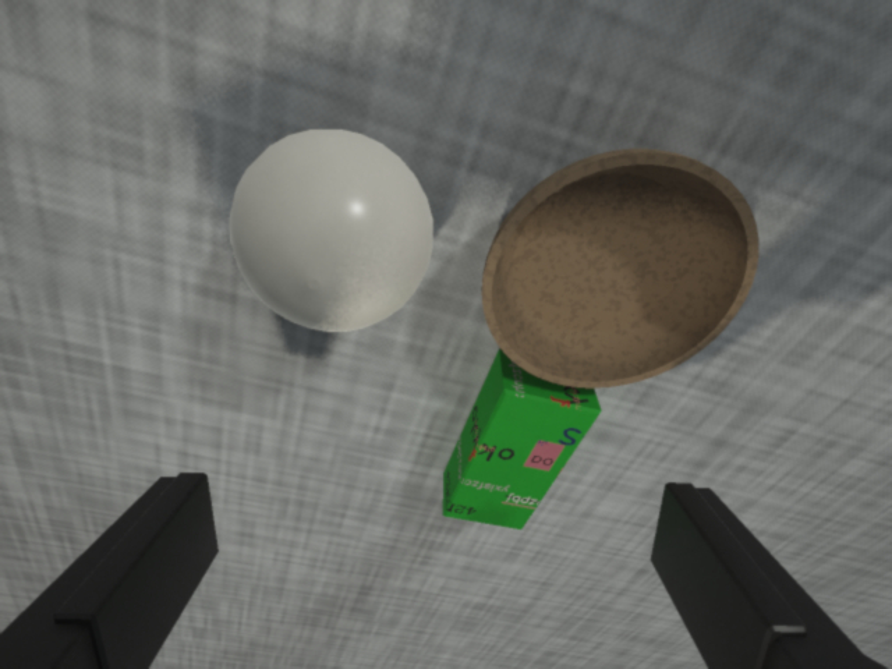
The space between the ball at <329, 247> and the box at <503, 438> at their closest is 39 millimetres.
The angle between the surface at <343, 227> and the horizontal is 35°.
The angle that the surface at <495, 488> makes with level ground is 0°.
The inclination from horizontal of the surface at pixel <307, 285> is 6°.
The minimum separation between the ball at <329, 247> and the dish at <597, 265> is 13 millimetres.
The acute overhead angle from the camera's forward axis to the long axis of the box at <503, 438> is 15°.
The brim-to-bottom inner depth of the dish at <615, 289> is 14 millimetres.
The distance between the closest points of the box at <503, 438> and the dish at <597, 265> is 5 millimetres.
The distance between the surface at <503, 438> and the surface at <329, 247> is 82 millimetres.
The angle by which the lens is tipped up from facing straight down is 37°.
